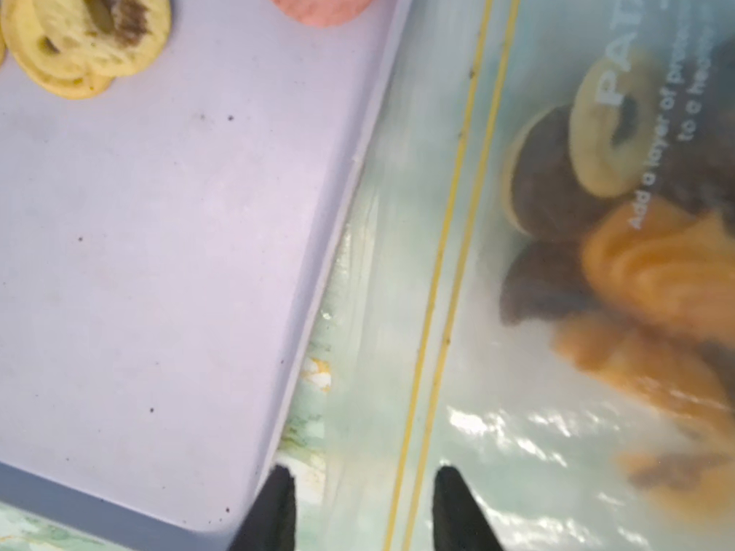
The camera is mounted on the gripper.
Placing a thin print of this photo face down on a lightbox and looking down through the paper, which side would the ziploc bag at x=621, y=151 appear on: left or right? left
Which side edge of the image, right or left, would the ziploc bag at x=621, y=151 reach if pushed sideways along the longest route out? left
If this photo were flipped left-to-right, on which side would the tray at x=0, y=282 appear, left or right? right
